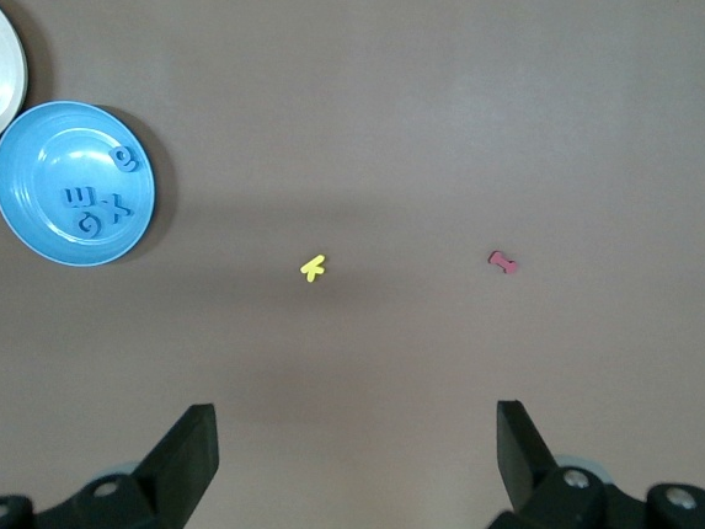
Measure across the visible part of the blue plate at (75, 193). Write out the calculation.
Real size ≈ 19.7 cm
Edge pixels: (73, 102), (73, 265)
Apparent size = 265 - 102 = 163 px
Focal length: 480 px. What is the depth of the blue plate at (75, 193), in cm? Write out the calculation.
Depth = focal length * real size / apparent size = 480 * 19.7 / 163 = 58.0 cm
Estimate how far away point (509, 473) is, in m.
0.13
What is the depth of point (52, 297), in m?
0.62
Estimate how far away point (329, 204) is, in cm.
58.1
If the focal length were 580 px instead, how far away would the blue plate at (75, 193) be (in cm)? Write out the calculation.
Depth = focal length * real size / apparent size = 580 * 19.7 / 163 = 70.1 cm
